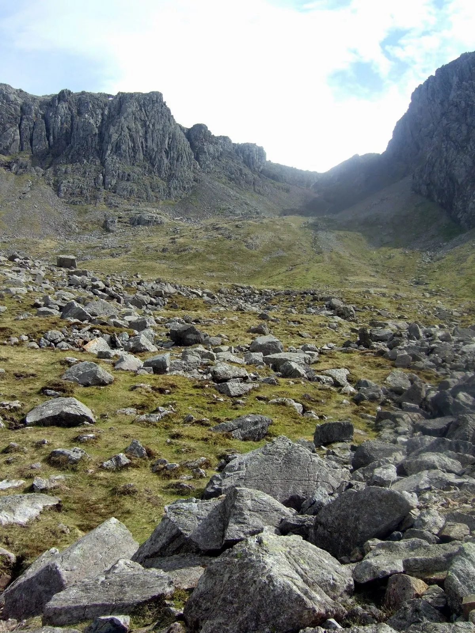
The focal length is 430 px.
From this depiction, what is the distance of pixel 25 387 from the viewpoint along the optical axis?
19.5 m

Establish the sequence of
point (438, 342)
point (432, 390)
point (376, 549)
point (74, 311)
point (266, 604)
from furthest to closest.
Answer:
1. point (438, 342)
2. point (74, 311)
3. point (432, 390)
4. point (376, 549)
5. point (266, 604)

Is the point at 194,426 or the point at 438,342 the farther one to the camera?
the point at 438,342

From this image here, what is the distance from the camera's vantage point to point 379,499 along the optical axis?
29.9ft

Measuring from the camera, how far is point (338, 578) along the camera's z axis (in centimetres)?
686

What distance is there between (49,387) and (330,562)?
15.9 metres

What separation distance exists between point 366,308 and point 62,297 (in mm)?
44295

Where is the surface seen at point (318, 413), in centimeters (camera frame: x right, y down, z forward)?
(435, 518, 2311)

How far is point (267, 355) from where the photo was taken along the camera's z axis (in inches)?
1255

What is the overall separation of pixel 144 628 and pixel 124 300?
39.9 metres

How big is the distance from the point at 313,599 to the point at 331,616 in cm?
37

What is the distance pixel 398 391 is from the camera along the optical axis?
26828 mm

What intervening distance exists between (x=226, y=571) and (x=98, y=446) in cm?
1005

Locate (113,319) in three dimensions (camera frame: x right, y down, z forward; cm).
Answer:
(-976, 20, 3397)

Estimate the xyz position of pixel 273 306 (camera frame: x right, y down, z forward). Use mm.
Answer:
(5236, -1459, 62469)

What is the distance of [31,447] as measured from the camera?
14.7 metres

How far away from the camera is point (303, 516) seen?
953 centimetres

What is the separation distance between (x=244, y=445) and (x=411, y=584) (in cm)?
1123

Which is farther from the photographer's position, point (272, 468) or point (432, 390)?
point (432, 390)

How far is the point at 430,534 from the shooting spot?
27.2ft

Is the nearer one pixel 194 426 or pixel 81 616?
pixel 81 616

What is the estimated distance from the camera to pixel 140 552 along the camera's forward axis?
9141 mm

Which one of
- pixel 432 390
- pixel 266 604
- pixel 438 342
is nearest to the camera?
pixel 266 604
